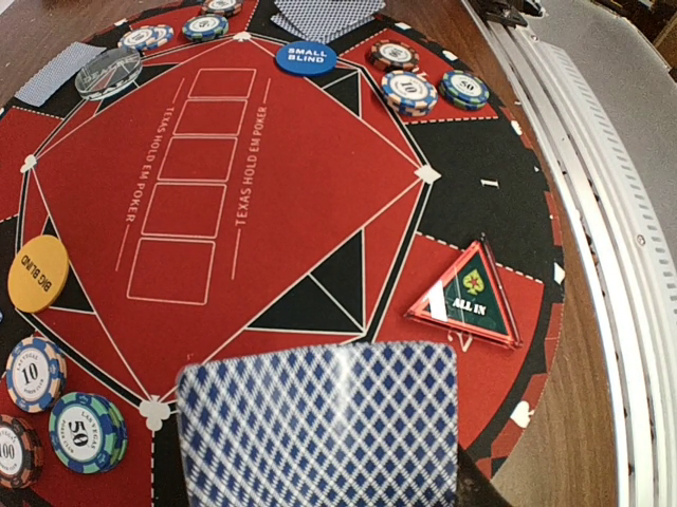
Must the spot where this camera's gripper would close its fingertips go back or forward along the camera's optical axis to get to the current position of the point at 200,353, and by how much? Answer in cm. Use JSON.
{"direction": "forward", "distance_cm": 6.4}

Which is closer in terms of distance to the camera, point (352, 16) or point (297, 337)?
point (297, 337)

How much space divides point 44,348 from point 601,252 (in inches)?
14.08

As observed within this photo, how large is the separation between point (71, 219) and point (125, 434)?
0.132 meters

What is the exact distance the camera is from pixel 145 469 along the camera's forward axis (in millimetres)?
131

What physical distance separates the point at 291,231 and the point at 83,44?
0.308 metres

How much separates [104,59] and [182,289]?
22.9cm

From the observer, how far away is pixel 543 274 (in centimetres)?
20.1

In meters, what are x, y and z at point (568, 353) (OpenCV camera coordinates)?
(0.135, 0.055, 0.185)

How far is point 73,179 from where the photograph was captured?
183 mm

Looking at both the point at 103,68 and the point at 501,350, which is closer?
the point at 501,350

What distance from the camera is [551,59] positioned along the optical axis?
321 millimetres

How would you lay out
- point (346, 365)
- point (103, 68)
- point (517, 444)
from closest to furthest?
point (346, 365), point (517, 444), point (103, 68)

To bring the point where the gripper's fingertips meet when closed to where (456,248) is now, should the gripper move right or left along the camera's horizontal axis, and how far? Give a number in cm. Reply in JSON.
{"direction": "right", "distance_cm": 6.1}

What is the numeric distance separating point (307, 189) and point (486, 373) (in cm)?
14.2

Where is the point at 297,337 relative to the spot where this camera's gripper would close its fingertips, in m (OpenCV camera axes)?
(-0.025, -0.018, 0.074)

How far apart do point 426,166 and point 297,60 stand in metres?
0.132

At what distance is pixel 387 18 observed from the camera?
295 mm

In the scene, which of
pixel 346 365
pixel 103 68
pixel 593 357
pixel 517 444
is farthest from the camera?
pixel 103 68

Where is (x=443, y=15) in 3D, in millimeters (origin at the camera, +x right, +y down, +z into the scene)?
(107, -278, 322)

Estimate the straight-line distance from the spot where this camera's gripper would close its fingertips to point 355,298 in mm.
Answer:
93

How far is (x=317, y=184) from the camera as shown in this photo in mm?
203

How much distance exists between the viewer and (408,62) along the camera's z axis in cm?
25.1

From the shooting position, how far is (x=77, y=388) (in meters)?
0.139

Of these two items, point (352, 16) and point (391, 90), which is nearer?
point (391, 90)

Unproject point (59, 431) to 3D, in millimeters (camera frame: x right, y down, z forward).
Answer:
(-139, 81, 120)

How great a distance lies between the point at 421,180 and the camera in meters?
0.215
